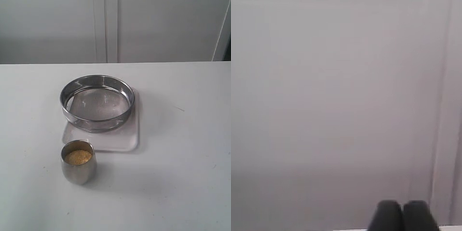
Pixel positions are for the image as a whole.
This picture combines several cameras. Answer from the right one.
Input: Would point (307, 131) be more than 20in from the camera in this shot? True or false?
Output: true
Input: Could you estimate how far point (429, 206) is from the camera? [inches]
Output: 46.3in
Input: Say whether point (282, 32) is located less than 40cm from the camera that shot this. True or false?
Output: false
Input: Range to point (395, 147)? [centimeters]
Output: 111.0cm
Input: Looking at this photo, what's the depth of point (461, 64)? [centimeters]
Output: 103.9cm
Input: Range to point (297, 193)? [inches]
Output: 44.9in
